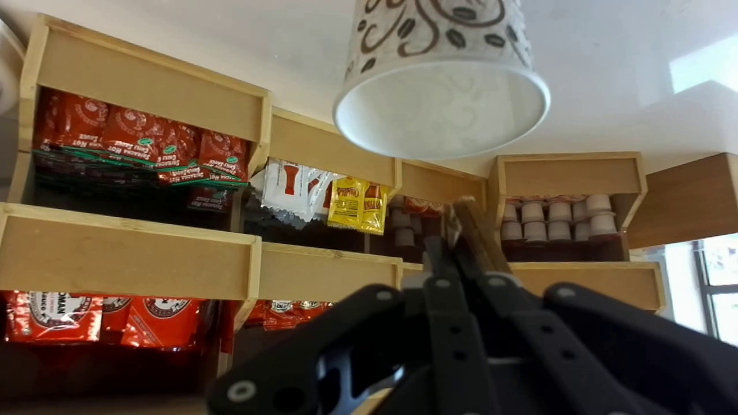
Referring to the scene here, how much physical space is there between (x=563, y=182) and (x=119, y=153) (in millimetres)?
453

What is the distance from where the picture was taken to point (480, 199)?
1.879 ft

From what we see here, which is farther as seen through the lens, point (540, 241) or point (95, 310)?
point (540, 241)

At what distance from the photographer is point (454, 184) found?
22.08 inches

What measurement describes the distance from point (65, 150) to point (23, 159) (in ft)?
0.12

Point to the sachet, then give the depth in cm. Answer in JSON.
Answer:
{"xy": [477, 230], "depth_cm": 15.8}

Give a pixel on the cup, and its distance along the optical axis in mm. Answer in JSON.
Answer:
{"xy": [441, 110], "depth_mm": 212}

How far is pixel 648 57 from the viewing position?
1.047ft

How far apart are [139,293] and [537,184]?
0.42 meters

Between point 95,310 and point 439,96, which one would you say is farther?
point 95,310

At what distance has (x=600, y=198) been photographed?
1.739 ft

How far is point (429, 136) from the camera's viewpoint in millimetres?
217

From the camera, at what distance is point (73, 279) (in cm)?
26.9

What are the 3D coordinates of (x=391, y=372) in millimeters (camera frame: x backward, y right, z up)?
(-121, 6, -46)

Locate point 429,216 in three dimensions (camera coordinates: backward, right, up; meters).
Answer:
(-0.620, 0.083, -0.009)

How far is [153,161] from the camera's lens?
1.052 feet

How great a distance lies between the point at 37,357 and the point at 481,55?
387mm

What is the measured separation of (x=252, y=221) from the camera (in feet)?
1.38

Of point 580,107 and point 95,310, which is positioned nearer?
point 95,310
